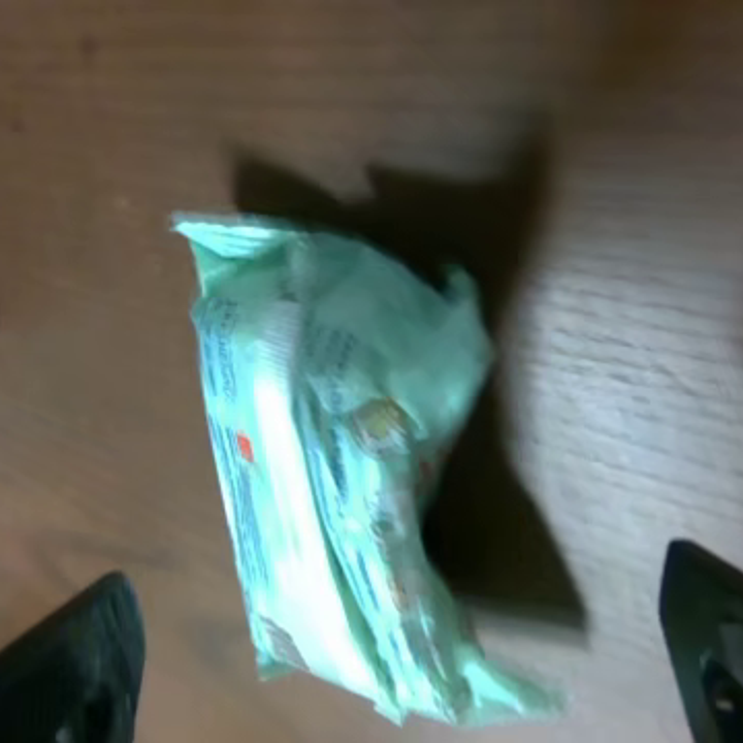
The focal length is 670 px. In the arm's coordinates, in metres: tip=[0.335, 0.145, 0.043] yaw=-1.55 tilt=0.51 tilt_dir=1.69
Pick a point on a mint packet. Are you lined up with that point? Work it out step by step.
Mint packet: at (347, 351)
Spot straight below the gripper: (511, 432)
Offset right in the image: about -0.020 m
Offset up in the image: about 0.026 m
Image right, in the arm's axes = (cos(yaw), sin(yaw)) = (cos(-1.55), sin(-1.55)) = (0.021, -1.000)
Image up, in the arm's axes = (-sin(yaw), cos(yaw)) = (1.000, 0.021)
Move = offset right * image right + offset up * image up = -0.020 * (0.021, -1.000) + 0.026 * (1.000, 0.021) = (0.026, 0.021) m
New position = tip + move = (0.335, 0.145) + (0.026, 0.021) = (0.361, 0.166) m
Distance to move = sqrt(0.026^2 + 0.021^2) = 0.033 m
Lined up (within 0.02 m)? 0.033 >= 0.02, so no
